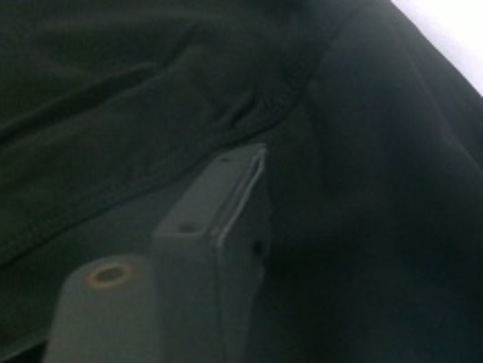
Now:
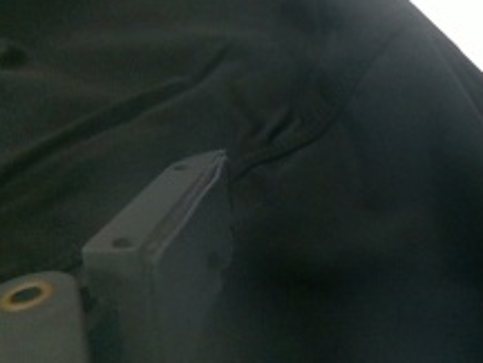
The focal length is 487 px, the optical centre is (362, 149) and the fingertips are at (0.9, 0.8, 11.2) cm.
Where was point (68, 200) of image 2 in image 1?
[31, 186]
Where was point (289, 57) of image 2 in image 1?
[253, 39]
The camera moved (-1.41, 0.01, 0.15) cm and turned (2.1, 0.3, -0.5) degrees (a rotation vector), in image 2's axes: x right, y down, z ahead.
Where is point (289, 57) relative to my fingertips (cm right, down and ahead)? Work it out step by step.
In image 1: (253, 39)
Lens distortion: small
With the camera's turn undone = (253, 39) rotated by (-2.1, -0.3, 0.5) degrees = (252, 57)
Parallax in x = 252 - 289 = -37 px
Pixels from centre = 252 - 362 = -110 px
Depth = (focal length × move right - pixels from centre × move ahead) / parallax = (487 × (-1.41) - (-110) × 0.15) / (-37) = (-686.67 - (-16.5)) / (-37) = -670.17 / (-37) = 18.1 cm
Right of the camera = (x - centre x) × depth / focal length = (289 - 362) × 18.1 / 487 = -2.7 cm
Down from the camera = (y - centre y) × depth / focal length = (57 - 149) × 18.1 / 487 = -3.4 cm
From the fingertips = (right, down, depth) - fingertips = (-2.7, -3.4, 18.1) - (0.9, 0.8, 11.2) = (-3.6, -4.2, 6.9) cm
Between the fingers? no
